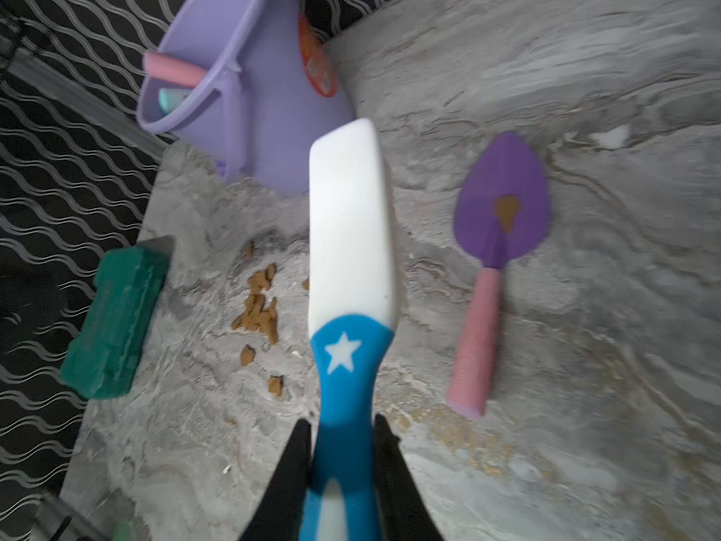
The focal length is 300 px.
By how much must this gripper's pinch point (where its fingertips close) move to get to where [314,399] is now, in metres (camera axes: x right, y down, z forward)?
(-0.042, 0.073, 0.211)

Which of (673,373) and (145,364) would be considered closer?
(673,373)

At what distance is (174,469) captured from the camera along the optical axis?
0.379 m

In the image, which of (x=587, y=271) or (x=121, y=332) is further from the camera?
(x=121, y=332)

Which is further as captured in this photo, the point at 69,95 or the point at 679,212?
the point at 69,95

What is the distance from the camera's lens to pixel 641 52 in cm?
25.0

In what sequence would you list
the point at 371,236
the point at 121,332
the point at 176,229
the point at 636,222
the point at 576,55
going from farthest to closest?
the point at 176,229, the point at 121,332, the point at 576,55, the point at 636,222, the point at 371,236

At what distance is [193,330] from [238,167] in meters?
0.271

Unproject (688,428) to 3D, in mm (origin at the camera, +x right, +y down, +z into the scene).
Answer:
(182, 82, 183)

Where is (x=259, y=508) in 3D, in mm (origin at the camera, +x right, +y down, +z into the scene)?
(-21, 45, 61)

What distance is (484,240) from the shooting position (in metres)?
0.266

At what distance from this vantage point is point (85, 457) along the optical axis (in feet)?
1.630

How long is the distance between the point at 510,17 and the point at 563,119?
0.460ft

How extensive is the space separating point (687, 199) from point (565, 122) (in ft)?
0.322

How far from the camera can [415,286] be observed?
11.34 inches

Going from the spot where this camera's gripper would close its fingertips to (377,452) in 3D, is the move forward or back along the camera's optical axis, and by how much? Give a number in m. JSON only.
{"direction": "back", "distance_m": 0.020}

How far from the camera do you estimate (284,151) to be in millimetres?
313

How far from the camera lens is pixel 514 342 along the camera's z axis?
0.774 ft

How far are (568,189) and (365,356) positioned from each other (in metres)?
0.240

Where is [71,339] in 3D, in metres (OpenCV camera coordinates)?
(-0.595, 0.133, 0.585)

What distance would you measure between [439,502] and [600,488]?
0.100 m

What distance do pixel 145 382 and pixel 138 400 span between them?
0.088ft

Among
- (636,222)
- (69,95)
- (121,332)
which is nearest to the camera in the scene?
(636,222)

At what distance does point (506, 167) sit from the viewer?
0.865 ft

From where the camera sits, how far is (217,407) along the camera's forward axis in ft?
1.225

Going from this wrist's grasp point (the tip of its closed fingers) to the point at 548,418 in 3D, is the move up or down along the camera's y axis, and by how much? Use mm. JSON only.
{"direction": "down", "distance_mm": 43}

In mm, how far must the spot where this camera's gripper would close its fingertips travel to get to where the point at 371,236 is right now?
63
